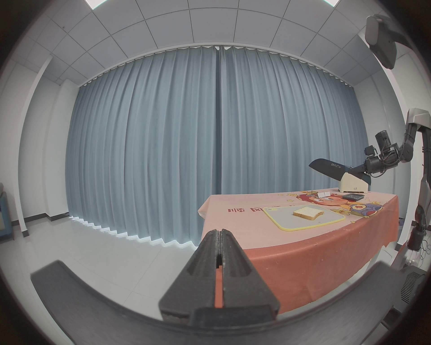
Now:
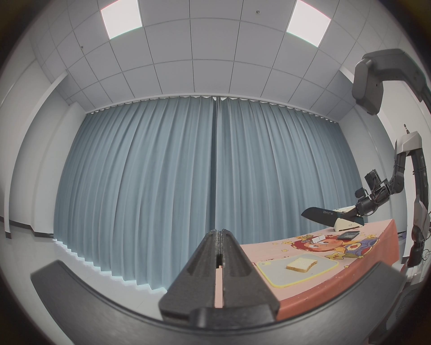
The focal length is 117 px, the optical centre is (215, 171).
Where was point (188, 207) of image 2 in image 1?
[194, 161]
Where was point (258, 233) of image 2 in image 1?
[263, 187]
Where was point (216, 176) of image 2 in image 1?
[221, 129]
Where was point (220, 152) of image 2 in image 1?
[225, 104]
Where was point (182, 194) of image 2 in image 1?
[188, 148]
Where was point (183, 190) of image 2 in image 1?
[188, 144]
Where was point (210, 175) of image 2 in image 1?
[215, 128]
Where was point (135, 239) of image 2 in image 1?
[146, 197]
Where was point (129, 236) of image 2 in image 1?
[140, 195]
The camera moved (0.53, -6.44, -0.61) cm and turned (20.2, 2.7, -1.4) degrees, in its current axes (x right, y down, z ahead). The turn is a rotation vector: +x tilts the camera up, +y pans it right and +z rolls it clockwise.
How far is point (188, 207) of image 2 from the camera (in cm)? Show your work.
Same point in image 1: (194, 161)
Lens distortion: small
Without the rotation = (194, 161) rotated by (-20.2, -2.7, 1.4) degrees = (187, 203)
Shift in y = 203 - 207 = -4 px, too small to triangulate
Depth ≈ 120.1 cm
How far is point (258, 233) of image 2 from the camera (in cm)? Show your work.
Same point in image 1: (263, 187)
Lens distortion: too large to triangulate
Depth ≈ 116.7 cm
